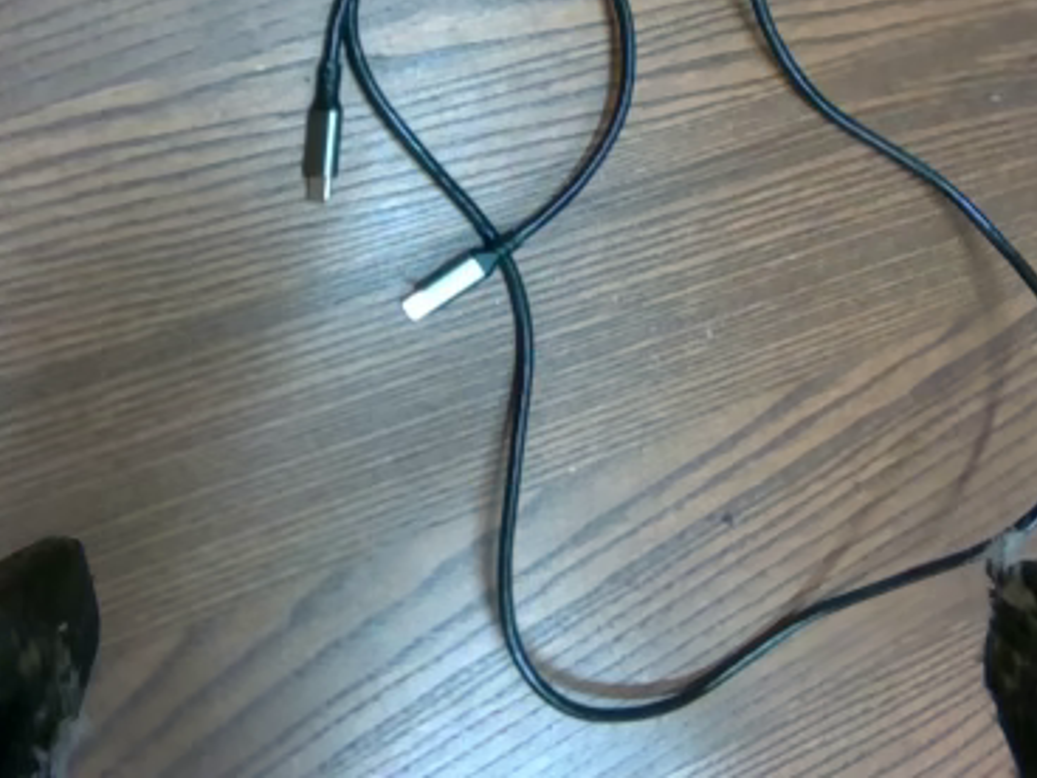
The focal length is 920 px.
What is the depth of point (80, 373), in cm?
27.4
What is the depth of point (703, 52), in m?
0.326
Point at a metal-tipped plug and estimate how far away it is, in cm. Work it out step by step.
Location: (455, 280)
Opposite edges: (403, 310), (494, 254)
Span in pixels = √((494 - 403)² + (310 - 254)²) = 107 px
Real span ≈ 3.5 cm
Depth = focal length × real span / span in pixels = 920 × 3.5 / 107 = 30.1 cm
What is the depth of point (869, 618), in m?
0.355
